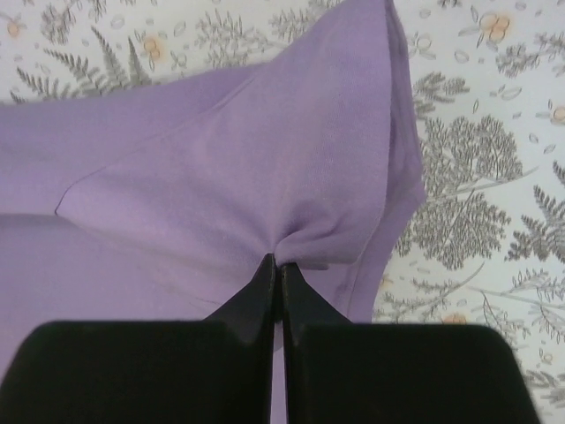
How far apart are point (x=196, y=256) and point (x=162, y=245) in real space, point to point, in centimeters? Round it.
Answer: Approx. 2 cm.
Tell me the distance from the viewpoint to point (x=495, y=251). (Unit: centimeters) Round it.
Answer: Approx. 24 cm.
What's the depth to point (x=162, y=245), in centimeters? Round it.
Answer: Approx. 20 cm.
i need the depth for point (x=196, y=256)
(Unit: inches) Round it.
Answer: Approx. 8 in.
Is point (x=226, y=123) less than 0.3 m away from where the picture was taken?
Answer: Yes.
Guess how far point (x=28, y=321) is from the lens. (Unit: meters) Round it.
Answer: Approx. 0.31 m.
